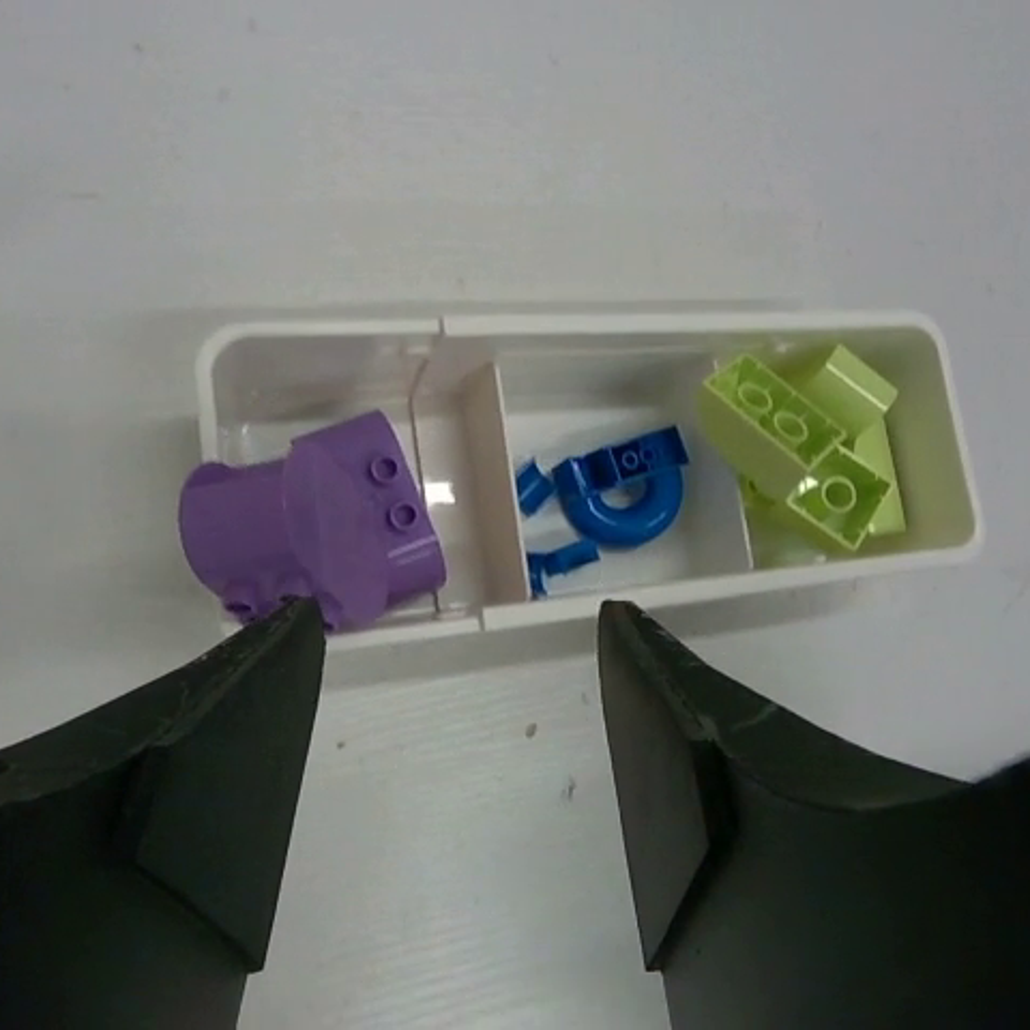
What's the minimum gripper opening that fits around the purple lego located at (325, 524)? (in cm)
5
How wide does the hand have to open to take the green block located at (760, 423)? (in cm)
5
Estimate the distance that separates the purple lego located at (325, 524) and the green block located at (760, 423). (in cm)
16
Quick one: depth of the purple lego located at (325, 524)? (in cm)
23
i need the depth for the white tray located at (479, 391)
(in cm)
30
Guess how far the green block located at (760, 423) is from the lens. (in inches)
12
